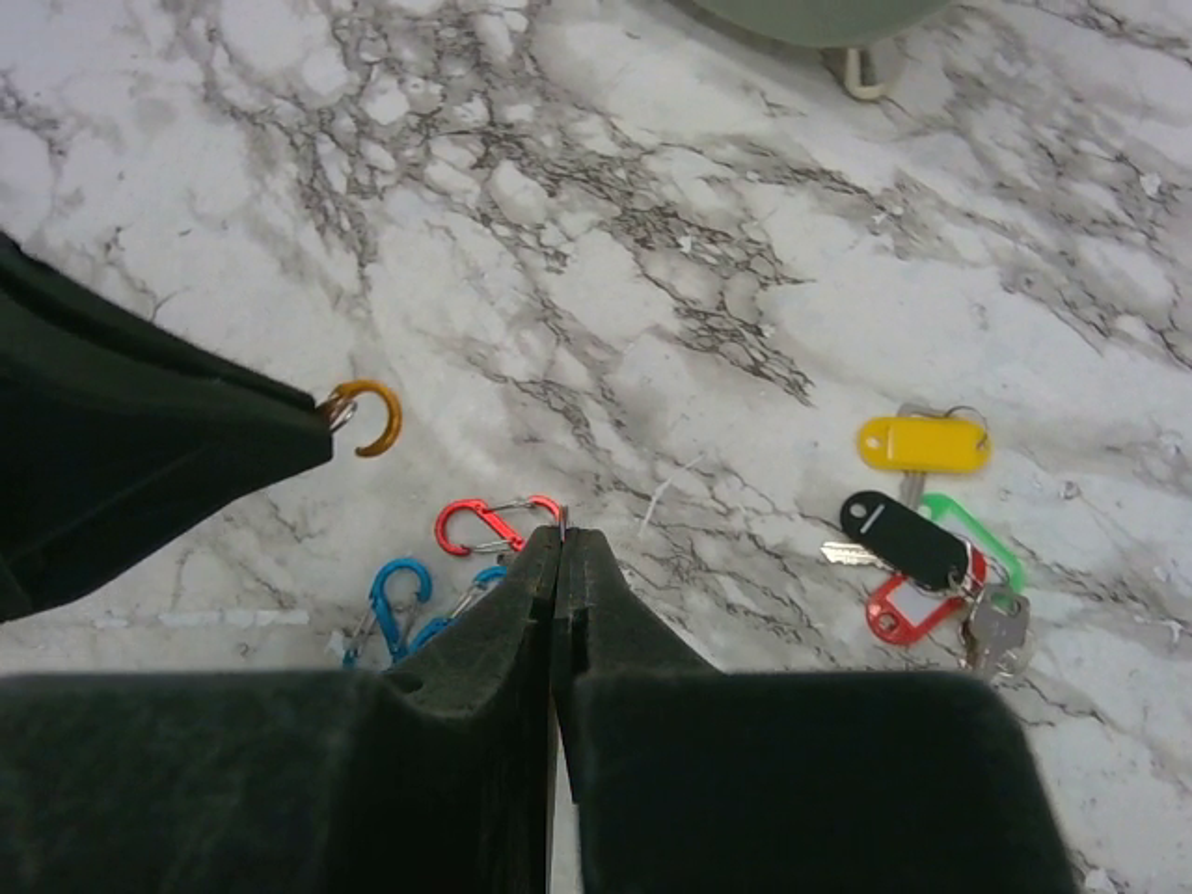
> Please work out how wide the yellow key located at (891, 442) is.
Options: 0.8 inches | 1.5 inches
0.8 inches
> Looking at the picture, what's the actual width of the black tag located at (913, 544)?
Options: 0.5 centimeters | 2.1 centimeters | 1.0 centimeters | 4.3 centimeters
2.1 centimeters
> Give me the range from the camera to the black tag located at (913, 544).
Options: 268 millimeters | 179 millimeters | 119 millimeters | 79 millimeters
268 millimeters
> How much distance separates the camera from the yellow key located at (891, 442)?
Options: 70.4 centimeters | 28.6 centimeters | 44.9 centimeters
28.6 centimeters
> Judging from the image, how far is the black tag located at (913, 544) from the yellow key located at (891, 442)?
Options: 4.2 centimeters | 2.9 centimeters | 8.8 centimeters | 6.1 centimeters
4.2 centimeters
